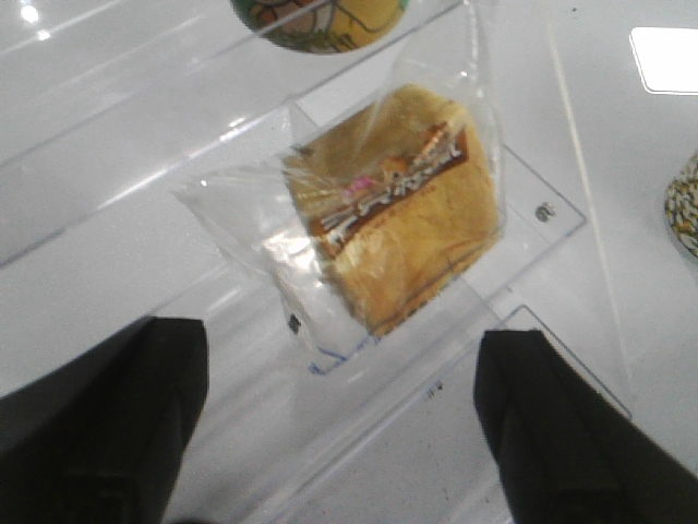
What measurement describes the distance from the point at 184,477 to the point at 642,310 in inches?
11.71

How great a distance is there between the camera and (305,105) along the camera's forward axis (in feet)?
1.399

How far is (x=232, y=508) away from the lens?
287 millimetres

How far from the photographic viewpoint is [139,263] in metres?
0.356

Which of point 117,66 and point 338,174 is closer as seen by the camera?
point 338,174

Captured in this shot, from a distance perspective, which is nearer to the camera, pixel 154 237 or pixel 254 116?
pixel 154 237

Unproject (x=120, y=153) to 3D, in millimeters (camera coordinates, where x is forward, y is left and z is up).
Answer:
(399, 170, 63)

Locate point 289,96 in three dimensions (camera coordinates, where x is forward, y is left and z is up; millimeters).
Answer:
(429, 48, 113)

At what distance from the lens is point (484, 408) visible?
10.4 cm

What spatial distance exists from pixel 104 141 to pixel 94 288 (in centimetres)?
12.2

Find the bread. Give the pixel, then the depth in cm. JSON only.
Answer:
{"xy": [397, 206], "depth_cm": 18.7}

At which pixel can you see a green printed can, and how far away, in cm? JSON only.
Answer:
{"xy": [323, 22], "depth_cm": 16.8}

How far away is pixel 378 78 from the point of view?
1.449 feet

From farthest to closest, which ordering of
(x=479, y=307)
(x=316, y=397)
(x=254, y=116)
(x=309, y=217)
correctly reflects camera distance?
1. (x=254, y=116)
2. (x=479, y=307)
3. (x=316, y=397)
4. (x=309, y=217)

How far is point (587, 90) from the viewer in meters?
0.440

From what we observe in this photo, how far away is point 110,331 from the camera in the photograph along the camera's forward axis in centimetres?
33.3

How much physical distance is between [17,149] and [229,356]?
0.766 feet

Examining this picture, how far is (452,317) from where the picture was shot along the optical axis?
0.345m

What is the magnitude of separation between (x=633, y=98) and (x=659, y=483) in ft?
1.432
